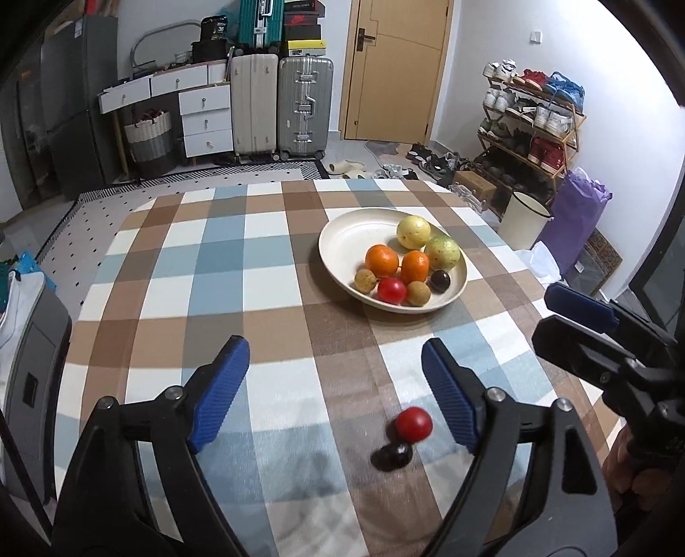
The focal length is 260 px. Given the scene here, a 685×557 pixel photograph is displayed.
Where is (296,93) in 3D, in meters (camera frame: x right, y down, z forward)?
(-0.245, -1.094, 1.368)

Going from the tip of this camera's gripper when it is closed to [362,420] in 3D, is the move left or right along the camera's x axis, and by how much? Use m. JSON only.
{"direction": "right", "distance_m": 0.023}

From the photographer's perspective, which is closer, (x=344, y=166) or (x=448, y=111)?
(x=344, y=166)

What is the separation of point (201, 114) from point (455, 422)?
6.014 ft

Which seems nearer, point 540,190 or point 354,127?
point 540,190

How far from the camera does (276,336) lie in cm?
25.2

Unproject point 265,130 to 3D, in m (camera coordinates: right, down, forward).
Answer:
(-0.457, -0.902, 1.508)

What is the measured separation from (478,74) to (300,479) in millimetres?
2535

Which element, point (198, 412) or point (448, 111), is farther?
point (448, 111)

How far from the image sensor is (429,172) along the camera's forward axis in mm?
1714

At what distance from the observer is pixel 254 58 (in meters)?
1.14

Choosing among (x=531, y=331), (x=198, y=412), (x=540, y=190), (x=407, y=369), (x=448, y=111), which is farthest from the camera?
(x=448, y=111)

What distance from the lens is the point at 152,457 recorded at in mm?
140

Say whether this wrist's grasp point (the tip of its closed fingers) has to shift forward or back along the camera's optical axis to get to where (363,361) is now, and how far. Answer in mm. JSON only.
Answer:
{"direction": "forward", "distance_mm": 110}

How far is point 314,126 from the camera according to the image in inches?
61.17

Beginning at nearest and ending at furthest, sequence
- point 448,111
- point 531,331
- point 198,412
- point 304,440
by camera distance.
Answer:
point 198,412 → point 304,440 → point 531,331 → point 448,111

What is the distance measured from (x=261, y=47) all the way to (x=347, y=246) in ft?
5.33

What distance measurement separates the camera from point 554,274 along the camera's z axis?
992 millimetres

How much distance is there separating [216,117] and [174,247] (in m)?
1.48

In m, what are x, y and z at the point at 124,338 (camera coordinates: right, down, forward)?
(-0.236, 0.077, 0.217)

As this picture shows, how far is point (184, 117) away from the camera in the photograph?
1.27m

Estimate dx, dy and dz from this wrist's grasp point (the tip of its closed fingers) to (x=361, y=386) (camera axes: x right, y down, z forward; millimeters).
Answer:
(24, 71, 92)

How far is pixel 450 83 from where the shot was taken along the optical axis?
6.100 ft

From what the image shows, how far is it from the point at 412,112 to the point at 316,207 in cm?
228.7

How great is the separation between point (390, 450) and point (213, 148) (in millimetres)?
1843

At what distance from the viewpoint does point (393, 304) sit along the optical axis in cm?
27.7

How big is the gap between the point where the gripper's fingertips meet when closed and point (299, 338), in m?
0.13
